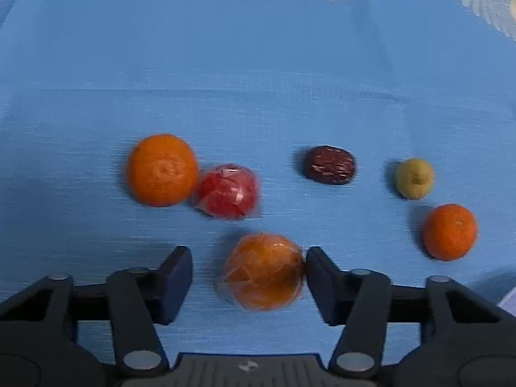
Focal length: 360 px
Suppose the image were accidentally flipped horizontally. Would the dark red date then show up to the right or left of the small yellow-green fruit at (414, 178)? right
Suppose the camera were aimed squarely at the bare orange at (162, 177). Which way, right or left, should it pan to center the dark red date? right
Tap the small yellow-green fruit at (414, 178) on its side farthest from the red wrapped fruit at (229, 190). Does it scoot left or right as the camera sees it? left
